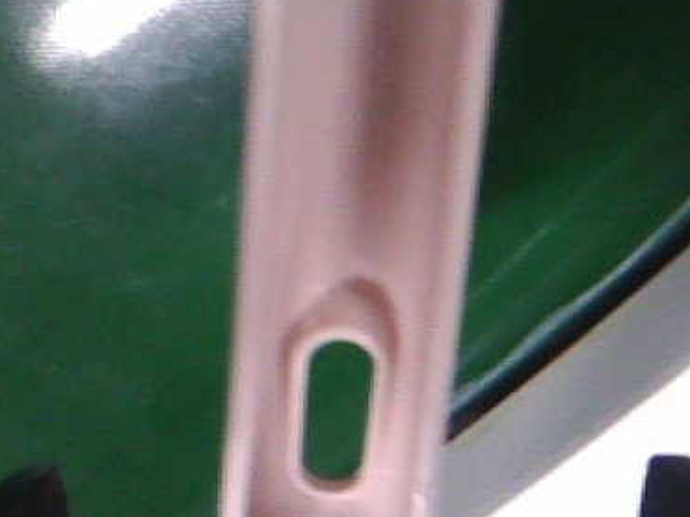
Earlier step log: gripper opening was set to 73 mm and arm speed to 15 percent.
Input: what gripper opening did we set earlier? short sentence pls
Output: The gripper opening was set to 73 mm.
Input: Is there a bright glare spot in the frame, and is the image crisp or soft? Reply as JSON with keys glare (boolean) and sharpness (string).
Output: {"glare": true, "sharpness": "soft"}
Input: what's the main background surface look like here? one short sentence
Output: It's a shiny green surface with a curved edge.
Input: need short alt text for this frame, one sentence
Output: Close-up of a pink strip with an elongated slot in front of a glossy green surface.
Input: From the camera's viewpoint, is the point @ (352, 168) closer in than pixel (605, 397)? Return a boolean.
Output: true
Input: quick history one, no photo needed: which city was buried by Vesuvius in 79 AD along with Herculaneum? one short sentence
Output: Pompeii was buried along with Herculaneum.
